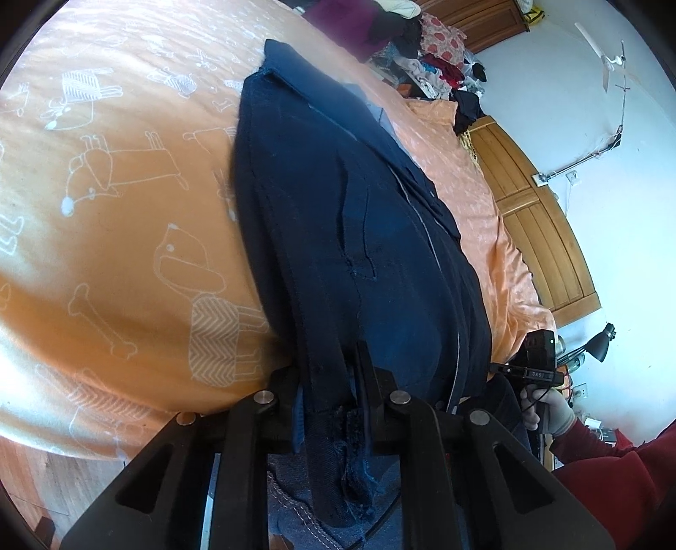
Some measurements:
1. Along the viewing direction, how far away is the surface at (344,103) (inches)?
The surface at (344,103) lies at roughly 12.5 inches from the camera.
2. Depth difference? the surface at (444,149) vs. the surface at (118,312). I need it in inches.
From the camera, the surface at (444,149) is more distant than the surface at (118,312) by 39.7 inches.
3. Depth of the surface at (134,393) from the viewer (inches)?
Relative to the camera, the surface at (134,393) sits at a depth of 2.4 inches.
